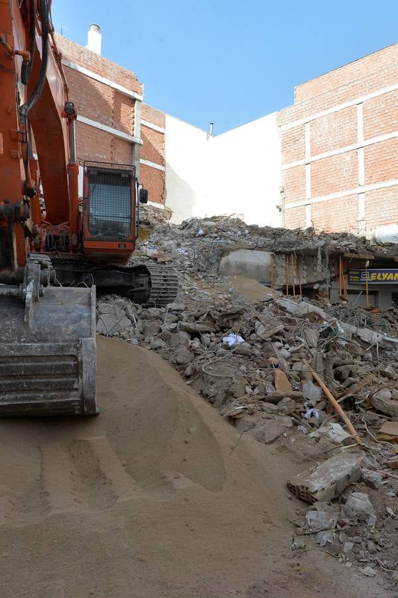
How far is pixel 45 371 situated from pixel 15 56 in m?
1.96

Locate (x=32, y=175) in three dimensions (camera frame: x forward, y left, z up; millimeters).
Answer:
(4301, 1550, 1149)

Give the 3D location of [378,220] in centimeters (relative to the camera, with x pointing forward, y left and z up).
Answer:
(1823, -707, 310)

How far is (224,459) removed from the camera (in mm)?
3039

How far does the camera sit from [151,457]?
3074 mm

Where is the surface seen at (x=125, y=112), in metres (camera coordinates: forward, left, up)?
(19.92, 3.18, 8.01)

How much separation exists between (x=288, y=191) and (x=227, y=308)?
53.0 ft

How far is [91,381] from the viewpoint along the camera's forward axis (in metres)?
2.91

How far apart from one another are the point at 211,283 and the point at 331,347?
5.34 meters

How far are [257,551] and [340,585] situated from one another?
41cm

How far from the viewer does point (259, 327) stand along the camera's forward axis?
5750 millimetres

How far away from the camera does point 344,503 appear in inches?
112

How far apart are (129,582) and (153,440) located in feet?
4.45

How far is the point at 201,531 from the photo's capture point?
234 cm

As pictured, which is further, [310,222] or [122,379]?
[310,222]

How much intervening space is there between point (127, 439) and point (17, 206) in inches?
68.7

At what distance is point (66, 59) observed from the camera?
55.6 ft

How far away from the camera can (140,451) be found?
3162 millimetres

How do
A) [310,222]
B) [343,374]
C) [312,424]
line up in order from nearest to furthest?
1. [312,424]
2. [343,374]
3. [310,222]

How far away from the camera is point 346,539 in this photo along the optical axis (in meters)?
2.49

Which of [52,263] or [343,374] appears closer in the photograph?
[343,374]

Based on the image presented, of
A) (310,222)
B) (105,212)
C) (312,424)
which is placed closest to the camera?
(312,424)

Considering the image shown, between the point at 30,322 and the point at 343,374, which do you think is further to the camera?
the point at 343,374
